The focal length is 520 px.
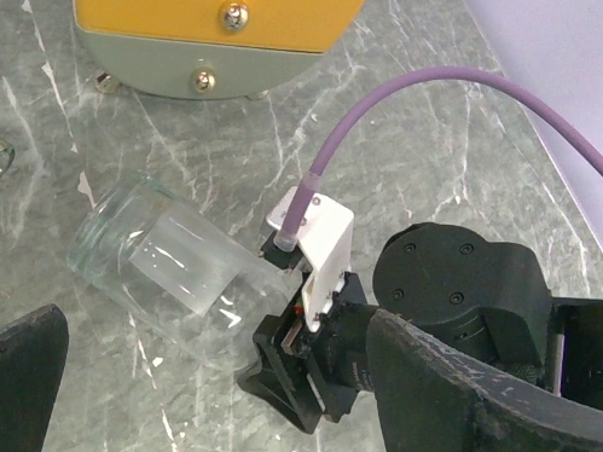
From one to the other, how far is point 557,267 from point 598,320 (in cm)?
41.4

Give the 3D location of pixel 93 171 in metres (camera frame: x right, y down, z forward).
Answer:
(-0.183, -0.049, 0.443)

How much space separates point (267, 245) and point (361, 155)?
30.9 cm

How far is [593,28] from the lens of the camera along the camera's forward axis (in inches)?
28.55

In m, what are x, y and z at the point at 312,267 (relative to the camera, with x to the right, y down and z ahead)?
(0.006, 0.025, 0.314)

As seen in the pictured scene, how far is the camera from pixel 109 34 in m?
0.393

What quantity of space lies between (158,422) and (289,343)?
15.0cm

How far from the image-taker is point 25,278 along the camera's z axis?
38.3 centimetres

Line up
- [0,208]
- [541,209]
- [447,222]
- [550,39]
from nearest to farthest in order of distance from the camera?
[0,208]
[447,222]
[541,209]
[550,39]

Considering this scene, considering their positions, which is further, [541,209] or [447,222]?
[541,209]

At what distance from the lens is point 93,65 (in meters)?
0.485

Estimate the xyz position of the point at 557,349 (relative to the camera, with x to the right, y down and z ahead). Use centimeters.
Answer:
(13.2, 6.5, 28.5)

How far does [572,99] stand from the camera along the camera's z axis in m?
0.766

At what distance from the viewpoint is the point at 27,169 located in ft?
1.368

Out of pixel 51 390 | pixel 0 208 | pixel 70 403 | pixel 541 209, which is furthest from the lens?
pixel 541 209

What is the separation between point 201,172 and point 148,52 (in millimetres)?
119

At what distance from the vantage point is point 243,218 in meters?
0.493

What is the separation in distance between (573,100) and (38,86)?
68.1cm

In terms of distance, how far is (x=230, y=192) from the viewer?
1.633 feet

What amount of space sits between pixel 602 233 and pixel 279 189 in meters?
0.498

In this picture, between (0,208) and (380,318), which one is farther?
(0,208)

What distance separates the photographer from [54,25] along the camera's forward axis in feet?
1.587

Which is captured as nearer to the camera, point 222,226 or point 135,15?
point 135,15
